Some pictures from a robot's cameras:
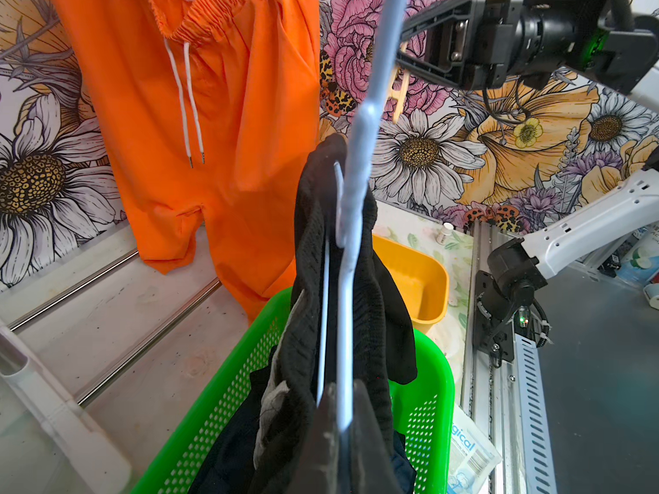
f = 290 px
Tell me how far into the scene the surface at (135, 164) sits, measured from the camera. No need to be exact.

49 centimeters

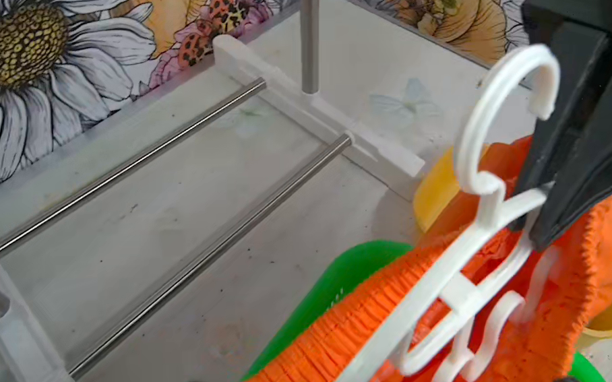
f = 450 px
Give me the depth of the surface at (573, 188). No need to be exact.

15 centimeters

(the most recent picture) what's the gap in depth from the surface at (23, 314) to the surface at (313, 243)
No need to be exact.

8 centimeters

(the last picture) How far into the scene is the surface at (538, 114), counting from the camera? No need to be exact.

13 centimeters

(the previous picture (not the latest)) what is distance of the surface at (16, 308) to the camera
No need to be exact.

48 centimeters

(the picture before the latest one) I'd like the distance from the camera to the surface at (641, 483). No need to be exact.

39 centimeters

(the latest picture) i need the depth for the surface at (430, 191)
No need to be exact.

51 centimeters

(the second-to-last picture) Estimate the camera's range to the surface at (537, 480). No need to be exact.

38 centimeters

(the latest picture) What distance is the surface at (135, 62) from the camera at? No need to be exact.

68 centimeters

